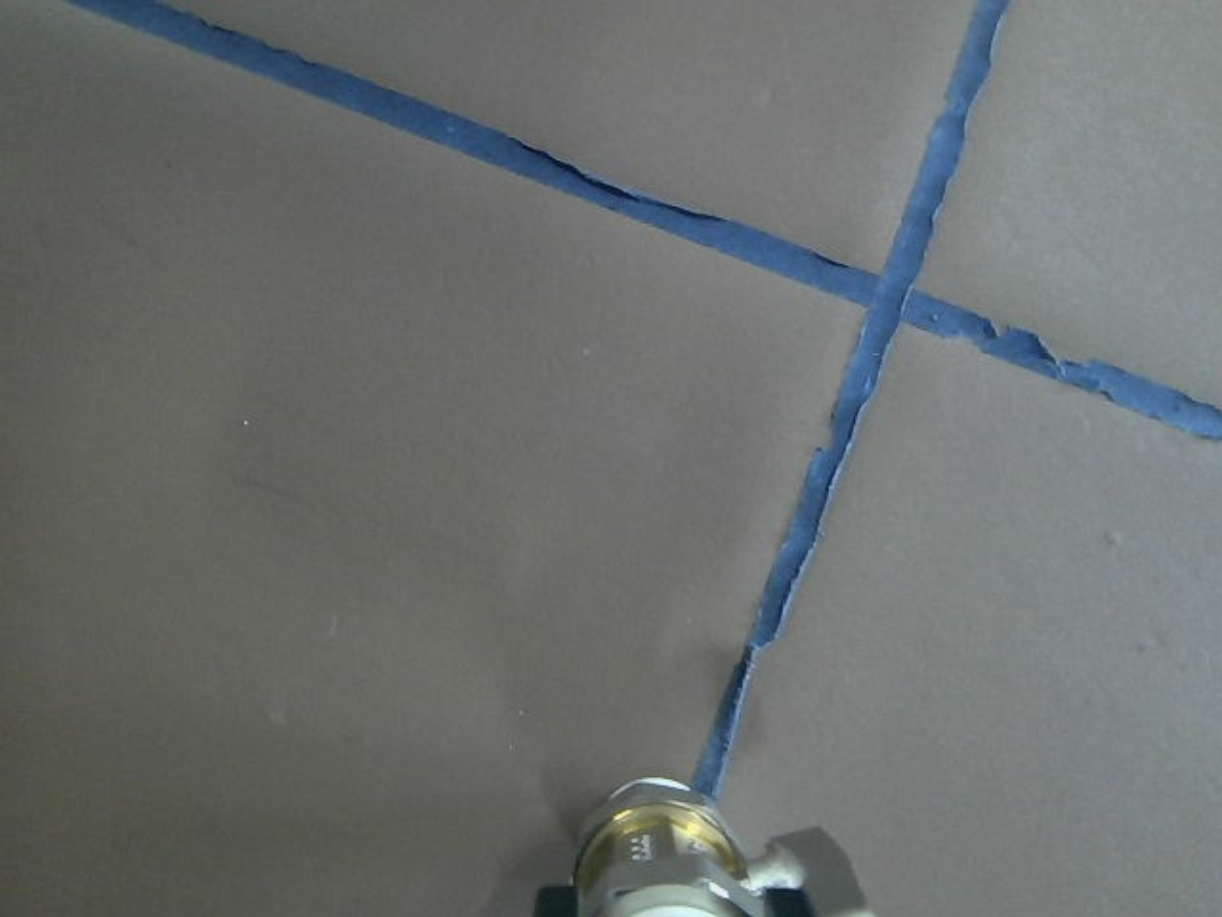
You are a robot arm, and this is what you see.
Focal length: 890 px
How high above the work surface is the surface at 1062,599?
Approximately 0 centimeters.
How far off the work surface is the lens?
Approximately 25 centimeters.
